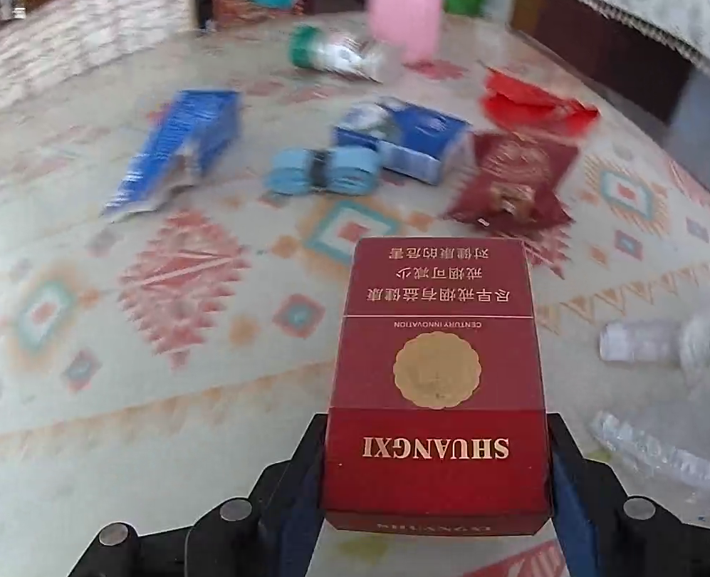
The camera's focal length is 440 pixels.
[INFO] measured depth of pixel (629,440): 14.0 centimeters
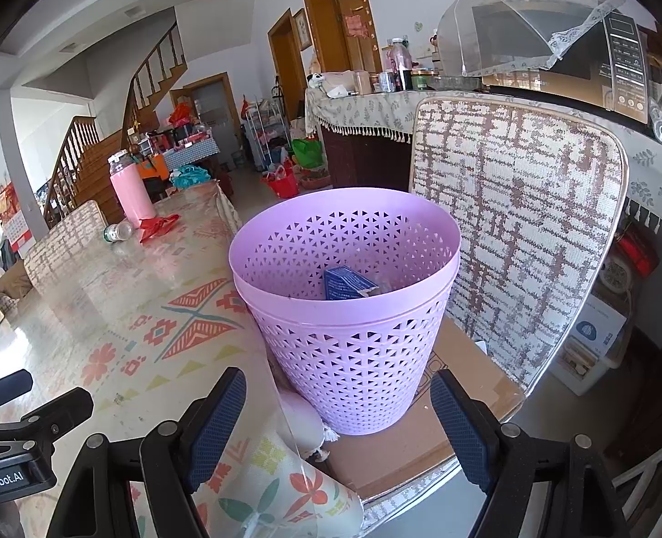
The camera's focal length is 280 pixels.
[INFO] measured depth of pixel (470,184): 42.1 centimeters
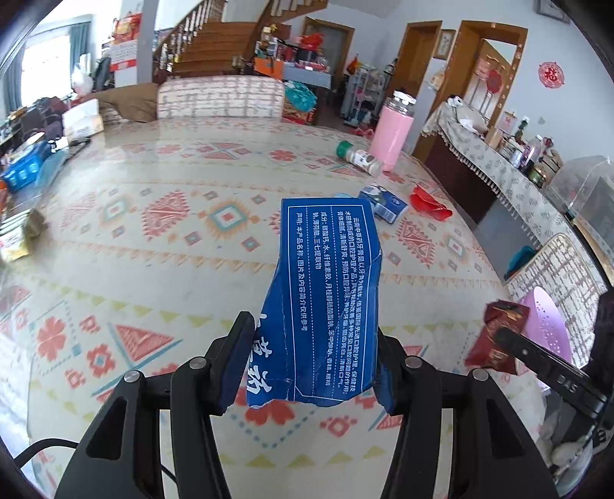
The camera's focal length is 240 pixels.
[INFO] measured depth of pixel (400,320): 23.9 centimeters
